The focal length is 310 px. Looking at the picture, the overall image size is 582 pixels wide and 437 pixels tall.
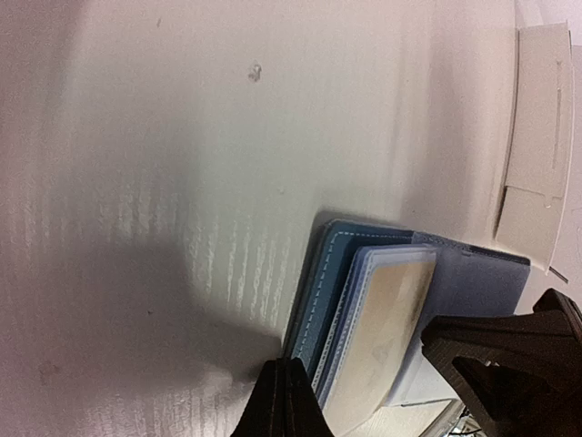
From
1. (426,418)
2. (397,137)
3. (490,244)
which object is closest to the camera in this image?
(397,137)

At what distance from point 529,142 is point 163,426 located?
33.5 centimetres

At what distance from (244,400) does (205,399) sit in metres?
0.02

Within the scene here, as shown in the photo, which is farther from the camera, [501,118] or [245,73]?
[501,118]

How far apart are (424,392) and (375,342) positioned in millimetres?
74

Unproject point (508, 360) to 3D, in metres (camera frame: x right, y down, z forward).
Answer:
(0.096, 0.062, 0.097)

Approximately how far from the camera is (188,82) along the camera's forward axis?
6.1 centimetres

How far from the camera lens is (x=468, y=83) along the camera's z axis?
149mm

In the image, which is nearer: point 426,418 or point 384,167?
point 384,167

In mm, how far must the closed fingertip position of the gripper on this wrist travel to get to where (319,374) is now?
17

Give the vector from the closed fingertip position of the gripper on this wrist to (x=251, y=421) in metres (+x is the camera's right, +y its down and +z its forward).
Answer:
(-0.007, -0.005, -0.032)

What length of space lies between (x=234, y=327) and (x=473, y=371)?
120mm

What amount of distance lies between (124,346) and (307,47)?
9.2 centimetres

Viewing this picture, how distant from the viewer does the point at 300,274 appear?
9.4 centimetres

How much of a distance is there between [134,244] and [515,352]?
0.468 ft

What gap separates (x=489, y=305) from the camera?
0.13 metres

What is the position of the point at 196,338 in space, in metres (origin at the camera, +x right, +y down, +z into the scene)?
(-0.023, 0.033, 0.076)

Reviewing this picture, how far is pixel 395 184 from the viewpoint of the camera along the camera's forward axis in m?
0.12

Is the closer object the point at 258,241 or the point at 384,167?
the point at 258,241

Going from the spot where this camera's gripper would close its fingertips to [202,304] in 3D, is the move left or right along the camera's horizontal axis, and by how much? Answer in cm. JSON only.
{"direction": "left", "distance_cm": 2.0}

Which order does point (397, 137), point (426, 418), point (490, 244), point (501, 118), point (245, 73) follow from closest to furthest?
point (245, 73) < point (397, 137) < point (501, 118) < point (490, 244) < point (426, 418)

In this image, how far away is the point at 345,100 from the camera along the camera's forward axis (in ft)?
0.30

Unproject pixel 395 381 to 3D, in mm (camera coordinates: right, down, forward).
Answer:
(60, 89, 141)

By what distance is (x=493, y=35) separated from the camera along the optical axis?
174 mm

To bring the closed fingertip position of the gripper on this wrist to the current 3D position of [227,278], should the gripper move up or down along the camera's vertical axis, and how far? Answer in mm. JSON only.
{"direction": "up", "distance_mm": 36}

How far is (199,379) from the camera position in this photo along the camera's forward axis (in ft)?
0.26

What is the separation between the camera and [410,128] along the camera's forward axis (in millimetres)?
116
